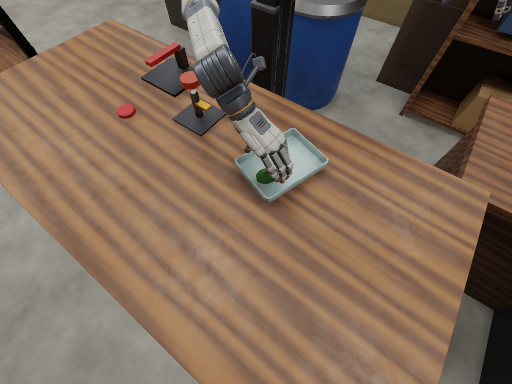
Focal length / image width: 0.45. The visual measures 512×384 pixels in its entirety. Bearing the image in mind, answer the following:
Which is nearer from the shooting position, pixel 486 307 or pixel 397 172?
pixel 397 172

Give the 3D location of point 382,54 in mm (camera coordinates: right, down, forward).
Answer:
(1224, -1330, 2343)

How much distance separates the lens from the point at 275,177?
1.729 ft

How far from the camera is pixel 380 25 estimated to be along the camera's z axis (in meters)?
2.621

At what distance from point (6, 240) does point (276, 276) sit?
1.722 m

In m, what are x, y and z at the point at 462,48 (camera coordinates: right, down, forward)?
(1.394, -0.969, 1.635)

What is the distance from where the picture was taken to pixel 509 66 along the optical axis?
1.561 m

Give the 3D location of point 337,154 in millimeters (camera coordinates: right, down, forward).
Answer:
(247, -114, 735)

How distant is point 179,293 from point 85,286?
1071 mm

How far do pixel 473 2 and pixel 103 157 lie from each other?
189.8 cm

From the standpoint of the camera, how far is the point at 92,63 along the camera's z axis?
3.214 feet

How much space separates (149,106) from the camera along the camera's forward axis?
2.781ft

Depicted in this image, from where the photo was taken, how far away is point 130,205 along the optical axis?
2.130 ft

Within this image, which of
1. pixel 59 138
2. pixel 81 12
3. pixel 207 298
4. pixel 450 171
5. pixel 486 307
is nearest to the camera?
pixel 207 298

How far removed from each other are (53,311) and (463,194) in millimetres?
1778

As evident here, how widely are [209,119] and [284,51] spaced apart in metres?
0.576

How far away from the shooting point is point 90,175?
70.0cm

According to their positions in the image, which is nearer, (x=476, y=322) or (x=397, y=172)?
(x=397, y=172)

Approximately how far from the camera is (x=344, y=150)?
2.436 ft

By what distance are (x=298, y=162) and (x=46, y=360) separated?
4.731ft

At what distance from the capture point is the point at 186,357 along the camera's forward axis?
18.78 inches

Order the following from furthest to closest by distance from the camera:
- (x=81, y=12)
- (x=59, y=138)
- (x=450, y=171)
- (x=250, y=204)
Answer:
(x=81, y=12)
(x=450, y=171)
(x=59, y=138)
(x=250, y=204)
